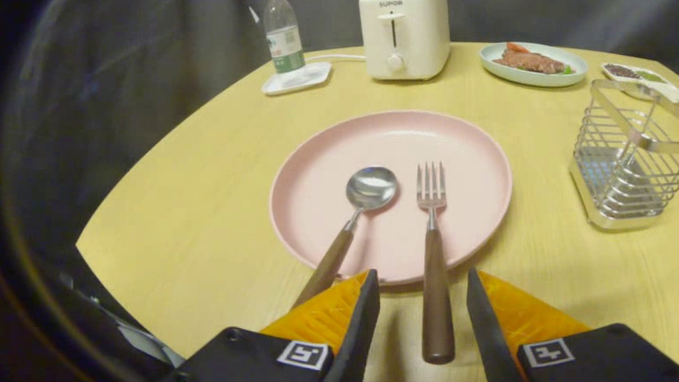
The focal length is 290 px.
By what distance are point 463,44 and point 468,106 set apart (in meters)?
0.408

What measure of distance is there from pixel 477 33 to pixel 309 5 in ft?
1.758

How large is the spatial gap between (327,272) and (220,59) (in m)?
0.963

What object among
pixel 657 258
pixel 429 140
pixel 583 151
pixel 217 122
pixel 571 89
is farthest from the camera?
pixel 217 122

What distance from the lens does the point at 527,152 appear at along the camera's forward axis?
25.1cm

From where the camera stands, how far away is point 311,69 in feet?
1.966

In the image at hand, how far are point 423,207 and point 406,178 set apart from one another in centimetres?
4.4

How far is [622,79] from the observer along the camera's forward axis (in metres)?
0.281

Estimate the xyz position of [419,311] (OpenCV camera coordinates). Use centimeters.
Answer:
(4.6, 9.3, 16.9)

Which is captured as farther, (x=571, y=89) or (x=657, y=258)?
(x=571, y=89)

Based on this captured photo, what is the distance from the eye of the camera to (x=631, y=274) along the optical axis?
0.119 meters

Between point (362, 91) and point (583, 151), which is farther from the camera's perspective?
point (362, 91)

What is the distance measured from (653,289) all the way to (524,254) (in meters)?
0.118

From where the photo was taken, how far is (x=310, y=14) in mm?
753

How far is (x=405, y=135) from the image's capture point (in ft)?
1.007

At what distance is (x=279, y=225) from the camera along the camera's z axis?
0.227 meters

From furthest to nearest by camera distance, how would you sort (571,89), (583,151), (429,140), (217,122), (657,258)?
(217,122), (571,89), (429,140), (583,151), (657,258)

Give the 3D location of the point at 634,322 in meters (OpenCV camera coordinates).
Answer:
(0.182, 0.119, 0.093)

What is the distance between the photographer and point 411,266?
0.630ft

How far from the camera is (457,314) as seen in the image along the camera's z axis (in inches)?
6.32

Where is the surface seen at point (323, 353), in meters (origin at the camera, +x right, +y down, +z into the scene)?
(-0.010, 0.058, 0.077)

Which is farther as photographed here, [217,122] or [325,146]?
[217,122]

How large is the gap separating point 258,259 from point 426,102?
320 millimetres
